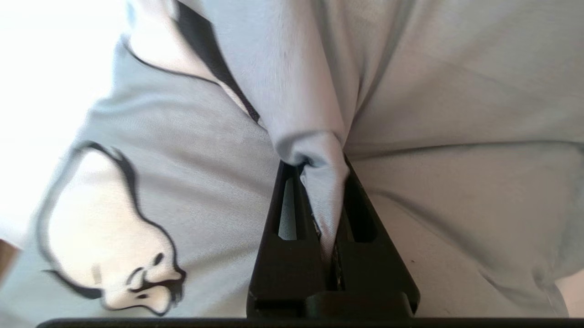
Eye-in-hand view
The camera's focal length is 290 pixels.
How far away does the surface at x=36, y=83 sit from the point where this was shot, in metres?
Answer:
Maybe 0.359 m.
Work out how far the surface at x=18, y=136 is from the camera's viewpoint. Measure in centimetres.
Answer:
Close to 37.4 cm.
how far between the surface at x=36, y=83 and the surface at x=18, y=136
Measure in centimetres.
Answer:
Straight line: 7.5 cm.
